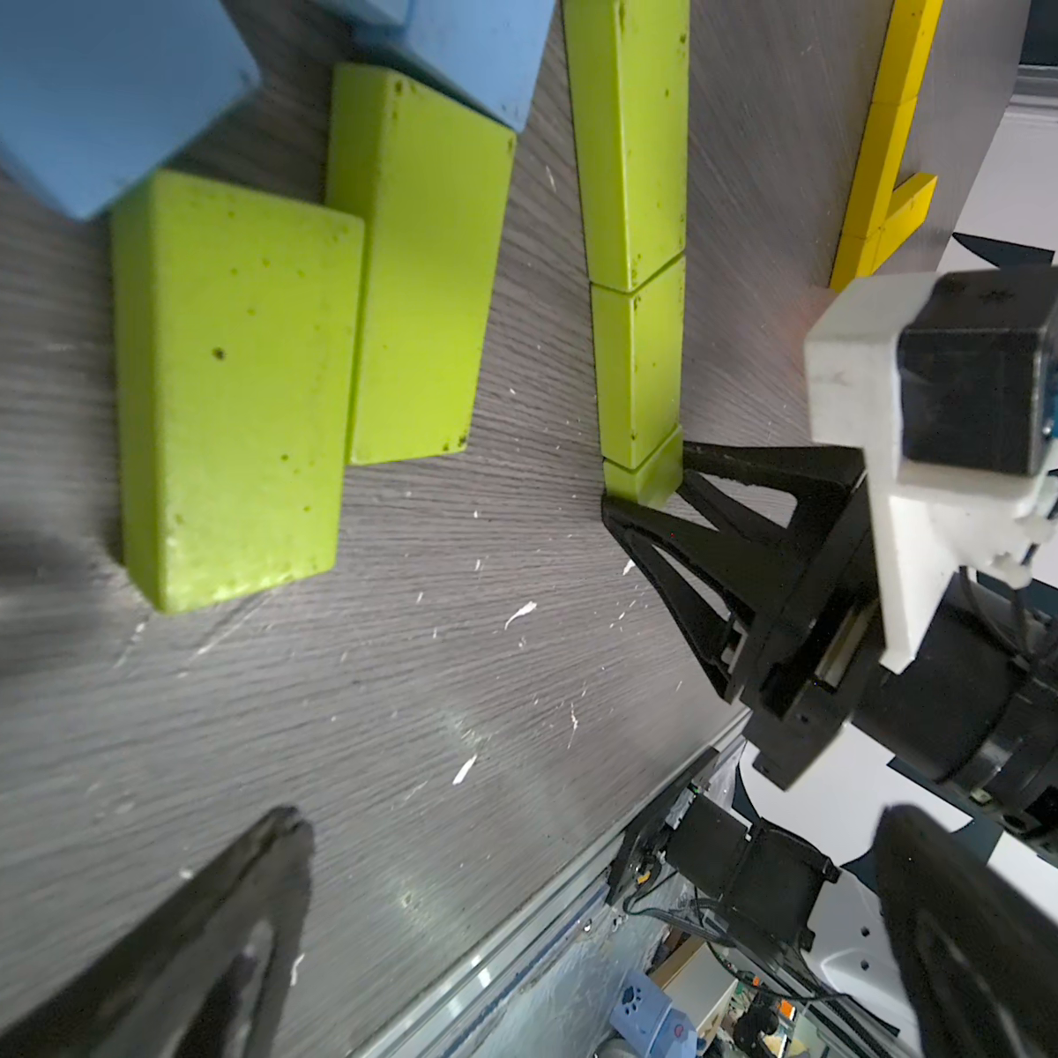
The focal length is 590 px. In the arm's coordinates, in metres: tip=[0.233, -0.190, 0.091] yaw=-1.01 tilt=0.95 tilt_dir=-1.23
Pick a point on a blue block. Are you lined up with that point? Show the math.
Blue block: at (82, 85)
Going straight down, the gripper lands at: (304, 623)
Gap right in the picture: about -0.007 m
Gap up in the picture: about 0.094 m
Picture right, in the arm's axes = (cos(yaw), sin(yaw)) = (cos(-1.01), sin(-1.01)) = (0.532, -0.847)
Picture up, in the arm's axes = (-sin(yaw), cos(yaw)) = (0.847, 0.532)
Move = gap right * picture right + gap up * picture up = -0.007 * (0.532, -0.847) + 0.094 * (0.847, 0.532) = (0.076, 0.056) m
New position = tip + move = (0.233, -0.190) + (0.076, 0.056) = (0.309, -0.134) m
Distance to move = sqrt(0.076^2 + 0.056^2) = 0.094 m
Lined up (within 0.02 m)? 0.094 >= 0.02, so no
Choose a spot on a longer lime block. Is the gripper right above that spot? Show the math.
Longer lime block: at (234, 266)
Going straight down, the gripper lands at: (304, 623)
Gap right in the picture: about 0.002 m
Gap up in the picture: about 0.074 m
Picture right, in the arm's axes = (cos(yaw), sin(yaw)) = (cos(-1.01), sin(-1.01)) = (0.532, -0.847)
Picture up, in the arm's axes = (-sin(yaw), cos(yaw)) = (0.847, 0.532)
Move = gap right * picture right + gap up * picture up = 0.002 * (0.532, -0.847) + 0.074 * (0.847, 0.532) = (0.064, 0.038) m
New position = tip + move = (0.233, -0.190) + (0.064, 0.038) = (0.297, -0.152) m
Distance to move = sqrt(0.064^2 + 0.038^2) = 0.074 m
Lined up (within 0.02 m)? 0.074 >= 0.02, so no
